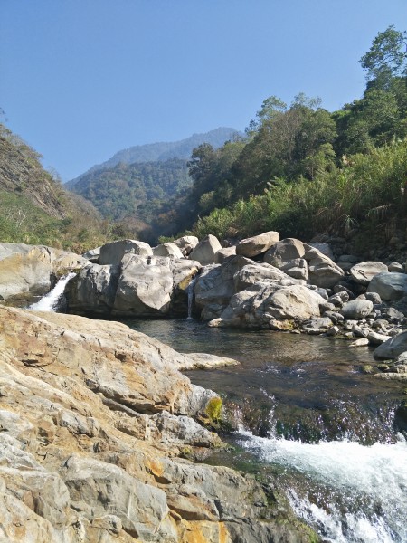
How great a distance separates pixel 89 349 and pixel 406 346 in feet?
20.3

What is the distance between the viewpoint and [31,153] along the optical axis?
54938 millimetres

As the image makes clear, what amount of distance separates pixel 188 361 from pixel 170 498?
4293mm

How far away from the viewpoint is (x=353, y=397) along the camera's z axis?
6.68 metres

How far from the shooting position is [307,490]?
4633 mm

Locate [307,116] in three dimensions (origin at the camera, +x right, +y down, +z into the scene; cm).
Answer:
(863, -1281, 3772)

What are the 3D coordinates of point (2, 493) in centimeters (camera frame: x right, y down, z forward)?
(-108, 119, 245)

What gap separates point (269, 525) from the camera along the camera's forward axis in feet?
12.9

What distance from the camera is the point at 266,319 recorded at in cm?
1227

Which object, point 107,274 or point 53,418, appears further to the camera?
point 107,274

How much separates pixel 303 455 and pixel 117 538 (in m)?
3.15

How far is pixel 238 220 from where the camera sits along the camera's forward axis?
2480cm

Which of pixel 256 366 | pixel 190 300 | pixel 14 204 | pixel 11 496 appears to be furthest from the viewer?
pixel 14 204

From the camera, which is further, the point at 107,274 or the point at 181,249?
the point at 181,249

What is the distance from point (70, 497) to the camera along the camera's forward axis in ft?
9.68

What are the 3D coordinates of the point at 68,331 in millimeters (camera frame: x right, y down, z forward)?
(-1603, 713, 5414)

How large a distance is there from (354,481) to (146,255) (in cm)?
1353

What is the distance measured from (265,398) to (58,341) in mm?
3108

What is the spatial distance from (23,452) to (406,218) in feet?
53.5

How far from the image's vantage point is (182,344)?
10.9 metres

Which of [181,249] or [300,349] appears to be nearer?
[300,349]

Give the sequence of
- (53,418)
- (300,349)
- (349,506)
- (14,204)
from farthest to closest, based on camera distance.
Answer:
1. (14,204)
2. (300,349)
3. (349,506)
4. (53,418)

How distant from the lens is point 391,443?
594 centimetres
